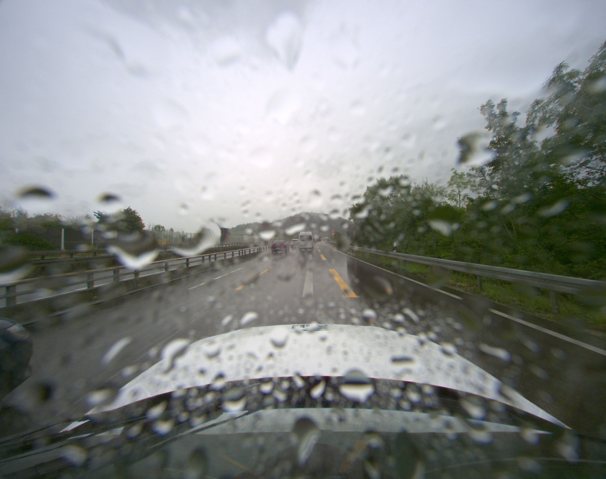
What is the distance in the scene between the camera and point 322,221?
54168 mm

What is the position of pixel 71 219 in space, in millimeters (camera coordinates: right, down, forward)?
(-49617, -3794, 47787)

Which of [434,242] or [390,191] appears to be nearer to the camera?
[434,242]

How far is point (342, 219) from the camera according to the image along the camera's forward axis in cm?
5344

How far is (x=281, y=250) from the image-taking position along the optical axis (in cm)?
2525

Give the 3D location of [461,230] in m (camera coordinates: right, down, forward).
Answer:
(8.55, -0.40, 12.55)

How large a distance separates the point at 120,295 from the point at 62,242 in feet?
133

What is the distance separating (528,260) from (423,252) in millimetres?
7866

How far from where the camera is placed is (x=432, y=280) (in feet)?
28.0

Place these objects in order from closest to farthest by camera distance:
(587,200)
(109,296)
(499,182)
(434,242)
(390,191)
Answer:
(109,296) → (587,200) → (499,182) → (434,242) → (390,191)

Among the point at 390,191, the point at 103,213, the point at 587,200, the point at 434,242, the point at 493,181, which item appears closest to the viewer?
the point at 587,200

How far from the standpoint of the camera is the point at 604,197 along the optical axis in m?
7.67

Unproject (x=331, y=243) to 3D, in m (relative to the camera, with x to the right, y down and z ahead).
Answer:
(6.76, 1.36, 63.21)

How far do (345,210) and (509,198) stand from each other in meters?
43.6

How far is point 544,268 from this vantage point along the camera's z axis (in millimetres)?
7654

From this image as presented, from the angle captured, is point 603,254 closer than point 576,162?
Yes

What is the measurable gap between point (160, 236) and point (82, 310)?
5356cm

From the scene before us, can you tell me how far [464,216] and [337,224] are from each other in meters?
39.5

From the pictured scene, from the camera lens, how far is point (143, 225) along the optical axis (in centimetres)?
5199

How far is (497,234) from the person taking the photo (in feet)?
34.0

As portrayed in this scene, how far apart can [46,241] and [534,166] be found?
5142cm

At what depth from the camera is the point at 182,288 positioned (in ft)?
32.6
